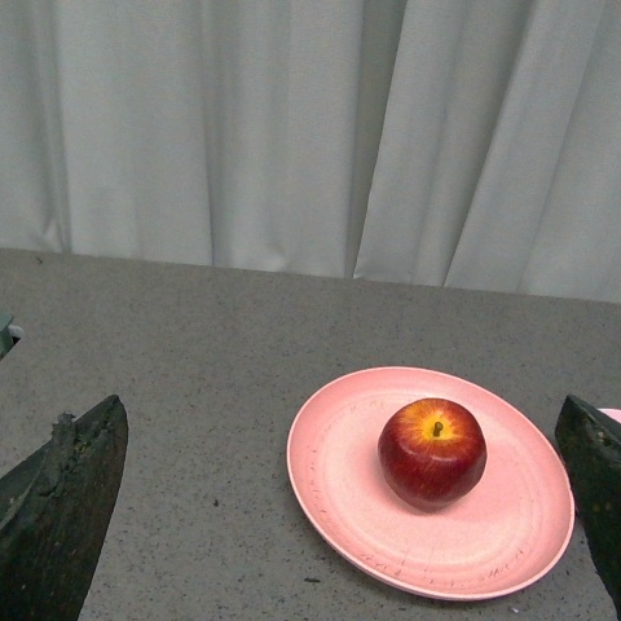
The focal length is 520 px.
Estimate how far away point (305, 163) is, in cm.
64.5
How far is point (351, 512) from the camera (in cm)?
40.5
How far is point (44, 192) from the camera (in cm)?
72.7
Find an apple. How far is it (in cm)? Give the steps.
Location: (432, 443)
Edges: (386, 482), (476, 422)
Apparent span = sqrt((476 - 386)**2 + (482 - 422)**2) = 108 px
Physical span ~ 8.2 cm
Depth = focal length * physical span / apparent span = 520 * 8.2 / 108 = 39.5 cm
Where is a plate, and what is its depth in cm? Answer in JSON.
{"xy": [494, 542], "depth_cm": 38.9}
